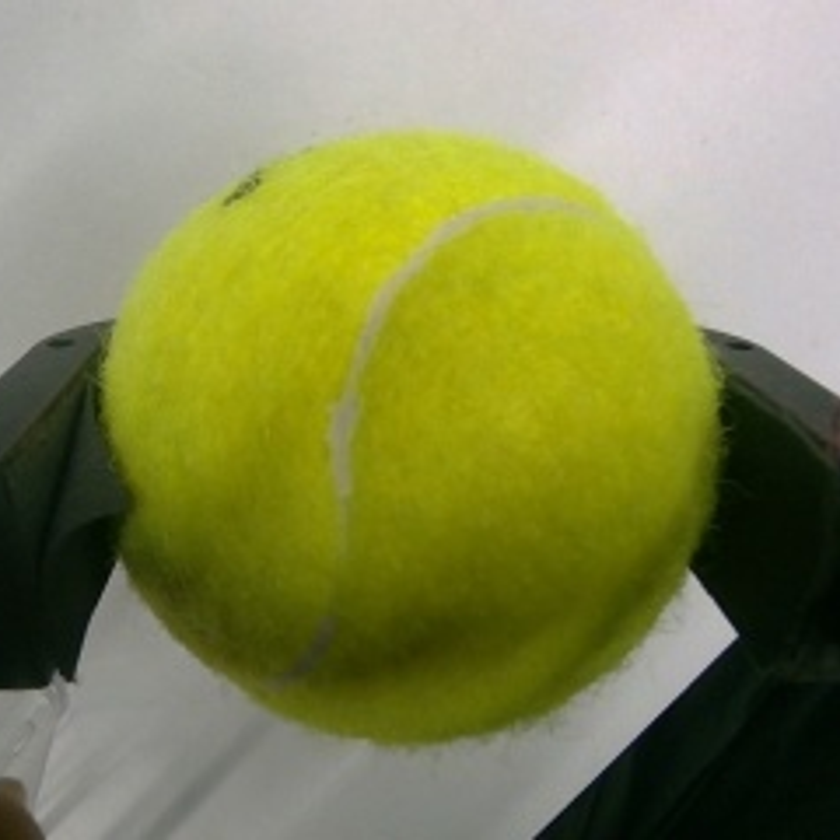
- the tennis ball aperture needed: 0.065 meters
